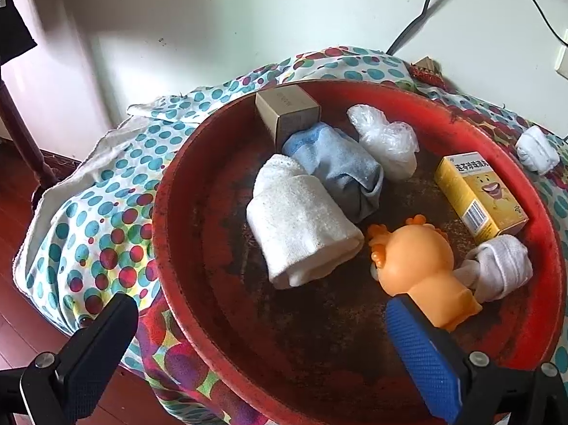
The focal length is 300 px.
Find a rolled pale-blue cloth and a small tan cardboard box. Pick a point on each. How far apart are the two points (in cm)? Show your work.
Rolled pale-blue cloth: pixel (335, 163), depth ≈ 18.8 cm
Small tan cardboard box: pixel (287, 113), depth ≈ 23.2 cm
Offset across the image ≈ 5.6 cm
Depth offset = 23.2 - 18.8 = 4.4 cm
Straight-line distance = √(offset across the image² + depth offset²) = √(5.6² + 4.4²) = 7.1 cm
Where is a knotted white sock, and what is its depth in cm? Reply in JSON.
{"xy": [501, 264], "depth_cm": 14.3}
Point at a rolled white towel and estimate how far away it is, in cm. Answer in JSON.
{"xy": [302, 233], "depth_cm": 15.6}
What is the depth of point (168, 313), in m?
0.173
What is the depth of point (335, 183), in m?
0.182
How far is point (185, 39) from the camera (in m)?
0.508
